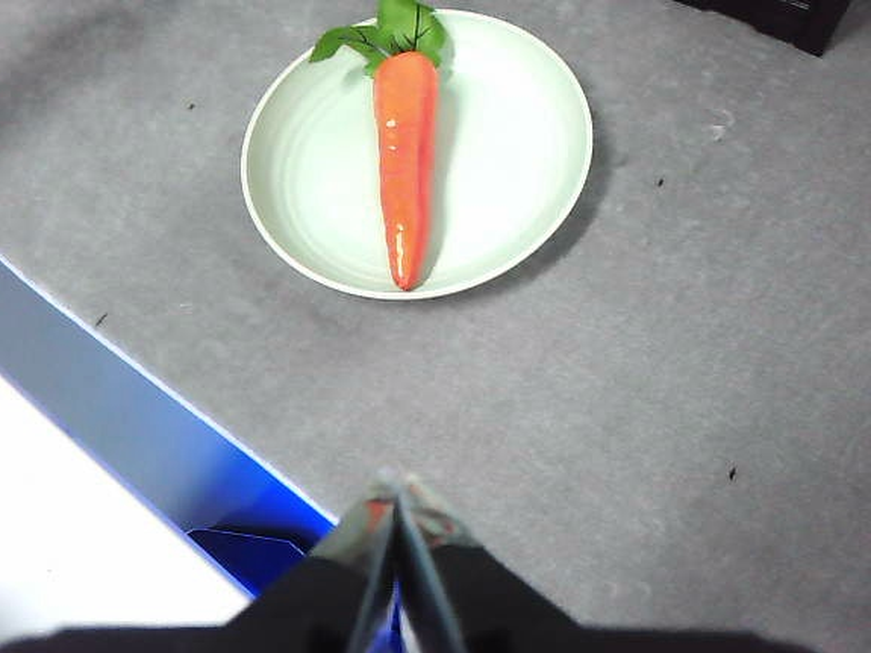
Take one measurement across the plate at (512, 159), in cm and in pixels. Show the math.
Physical size ≈ 19.5 cm
Edges: (250, 211), (586, 109)
Apparent size = sqrt((586 - 250)^2 + (211 - 109)^2) = 351 px
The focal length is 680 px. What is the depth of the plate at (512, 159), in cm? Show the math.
Distance from the camera = focal length * physical size / apparent size = 680 * 19.5 / 351 = 37.8 cm
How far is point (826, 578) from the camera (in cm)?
29.7
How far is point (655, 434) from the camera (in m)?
0.330
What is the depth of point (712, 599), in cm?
30.1
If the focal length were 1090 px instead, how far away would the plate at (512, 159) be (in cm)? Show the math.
Distance from the camera = focal length * physical size / apparent size = 1090 * 19.5 / 351 = 60.6 cm
